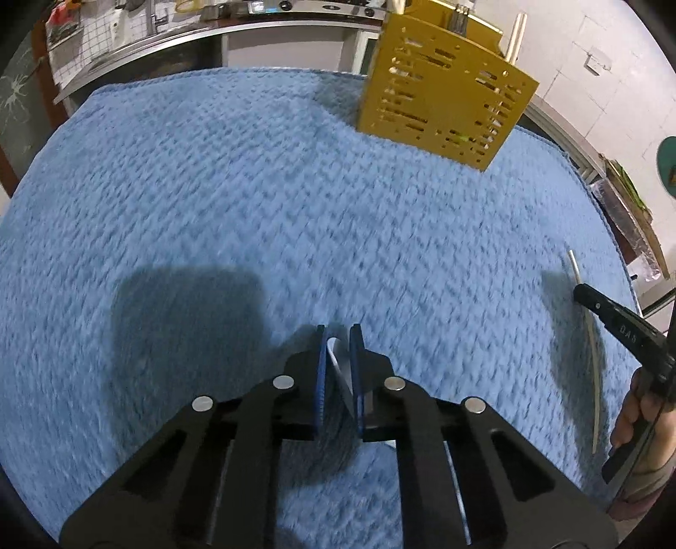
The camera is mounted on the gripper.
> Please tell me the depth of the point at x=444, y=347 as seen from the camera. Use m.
0.143 meters
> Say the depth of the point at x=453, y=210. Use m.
0.202 meters
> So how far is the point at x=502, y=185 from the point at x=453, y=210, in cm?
11.2 centimeters
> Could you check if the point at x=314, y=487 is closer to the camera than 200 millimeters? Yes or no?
yes
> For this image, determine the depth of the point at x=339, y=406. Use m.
0.119 meters
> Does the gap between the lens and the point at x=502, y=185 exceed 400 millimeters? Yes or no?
no
